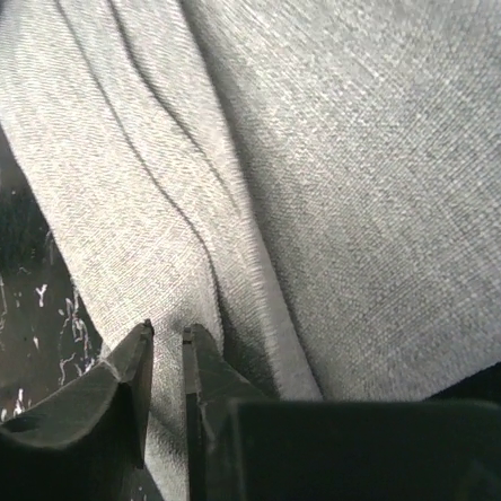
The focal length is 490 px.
What's the sideways correction so the jaws line up with the soft light-grey woven cloth near [343, 179]?
Answer:
From here, 4.2cm right.
